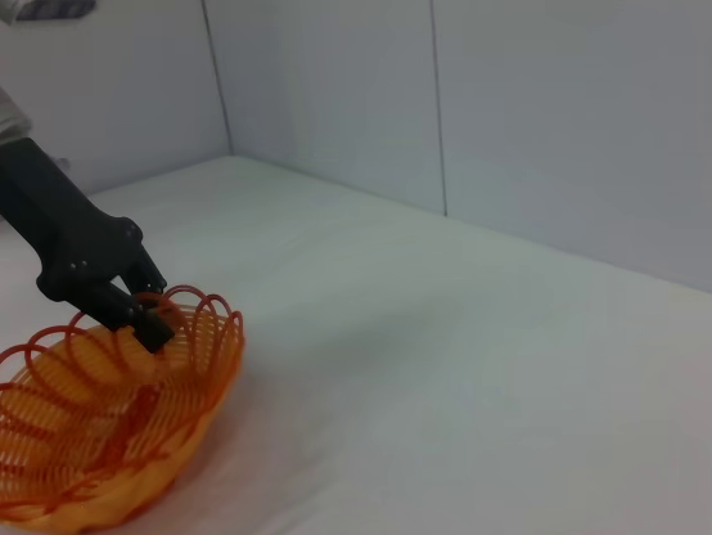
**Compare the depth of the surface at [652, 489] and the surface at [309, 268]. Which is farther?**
surface at [309, 268]

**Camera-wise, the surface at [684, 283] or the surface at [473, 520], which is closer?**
surface at [473, 520]

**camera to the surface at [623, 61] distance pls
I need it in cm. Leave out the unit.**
49.1

